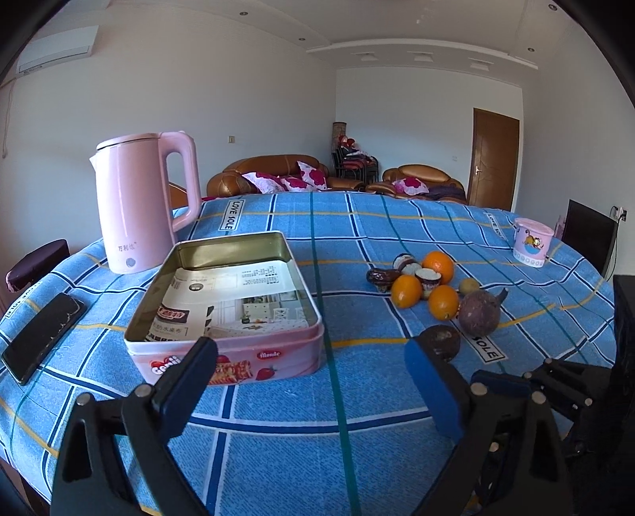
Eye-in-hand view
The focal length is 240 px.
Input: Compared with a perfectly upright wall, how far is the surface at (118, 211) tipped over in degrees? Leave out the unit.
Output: 6
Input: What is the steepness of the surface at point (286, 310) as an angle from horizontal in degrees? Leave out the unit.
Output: 2
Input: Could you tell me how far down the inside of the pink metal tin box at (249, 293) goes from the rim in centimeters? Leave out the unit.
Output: 4
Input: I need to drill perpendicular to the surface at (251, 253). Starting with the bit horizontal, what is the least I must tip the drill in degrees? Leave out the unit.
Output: 1
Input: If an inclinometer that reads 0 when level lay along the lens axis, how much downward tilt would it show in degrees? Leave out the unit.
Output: 25
